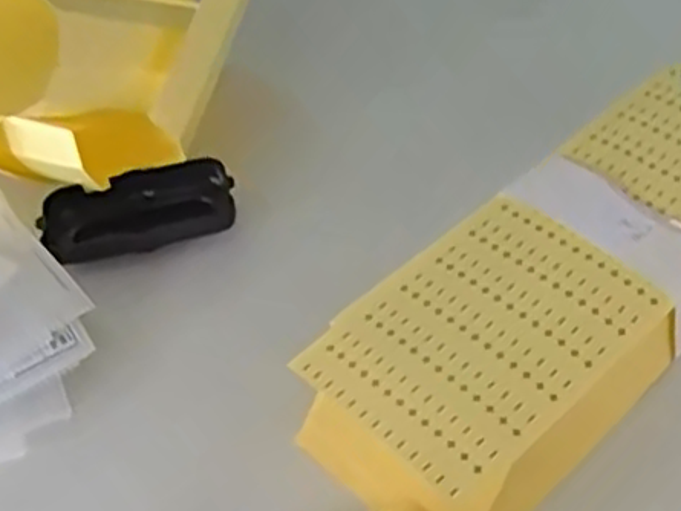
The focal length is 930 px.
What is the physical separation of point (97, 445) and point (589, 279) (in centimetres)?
27.8

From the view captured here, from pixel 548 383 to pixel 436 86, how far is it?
299 mm

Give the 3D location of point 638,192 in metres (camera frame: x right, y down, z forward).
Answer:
(0.157, -0.033, 0.486)

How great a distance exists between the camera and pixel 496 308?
0.453m

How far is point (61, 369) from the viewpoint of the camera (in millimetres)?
493

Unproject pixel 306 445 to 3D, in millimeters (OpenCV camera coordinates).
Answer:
(-17, 95, 460)

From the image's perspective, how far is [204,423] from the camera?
21.84 inches

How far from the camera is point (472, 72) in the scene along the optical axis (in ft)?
2.191

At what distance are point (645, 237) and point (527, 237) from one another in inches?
2.31

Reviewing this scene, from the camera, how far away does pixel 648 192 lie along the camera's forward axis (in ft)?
1.594

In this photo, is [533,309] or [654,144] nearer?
[533,309]

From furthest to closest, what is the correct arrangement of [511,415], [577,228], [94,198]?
[94,198] > [577,228] > [511,415]

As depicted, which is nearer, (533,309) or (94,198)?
(533,309)

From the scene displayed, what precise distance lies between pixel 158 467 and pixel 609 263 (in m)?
0.281

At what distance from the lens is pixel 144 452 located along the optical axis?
534mm

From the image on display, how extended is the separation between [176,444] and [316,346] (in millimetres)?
143

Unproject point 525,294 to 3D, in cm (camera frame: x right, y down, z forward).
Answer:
(9.1, 1.9, 45.3)

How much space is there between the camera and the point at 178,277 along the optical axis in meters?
0.548

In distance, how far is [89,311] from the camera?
1.648 feet

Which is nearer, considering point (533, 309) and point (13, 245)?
point (533, 309)

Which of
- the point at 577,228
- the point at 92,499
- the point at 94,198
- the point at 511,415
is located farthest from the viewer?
the point at 94,198

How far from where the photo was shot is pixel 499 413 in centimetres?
40.9

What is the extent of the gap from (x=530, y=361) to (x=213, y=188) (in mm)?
240
